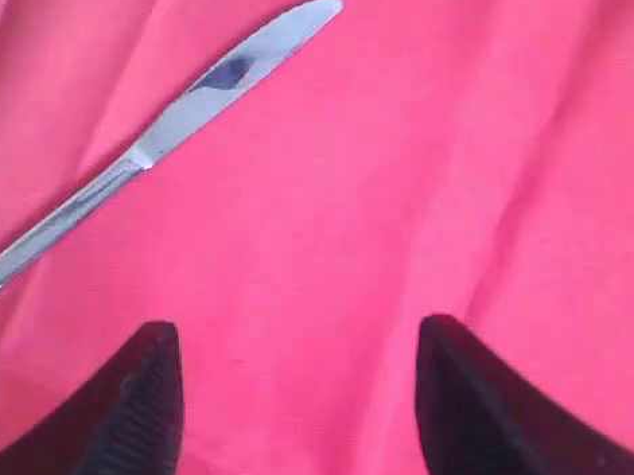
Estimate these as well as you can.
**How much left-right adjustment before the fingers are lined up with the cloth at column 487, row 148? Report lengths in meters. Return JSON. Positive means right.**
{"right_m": 0.077}

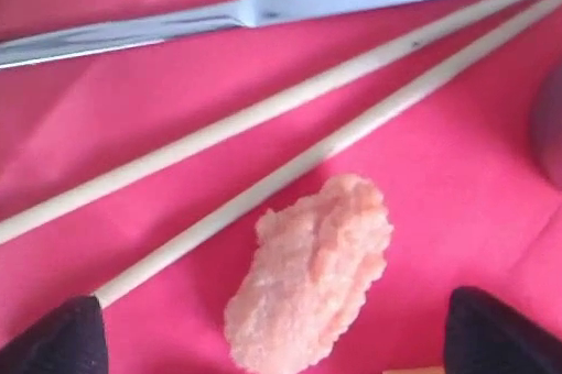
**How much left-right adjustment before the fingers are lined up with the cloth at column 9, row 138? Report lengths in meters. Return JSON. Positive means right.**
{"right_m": -0.091}

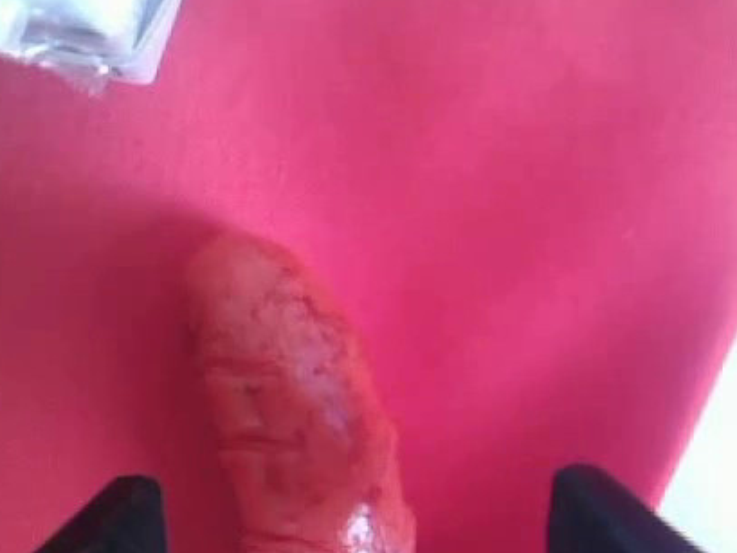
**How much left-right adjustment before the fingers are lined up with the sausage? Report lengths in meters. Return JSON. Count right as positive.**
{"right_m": -0.007}

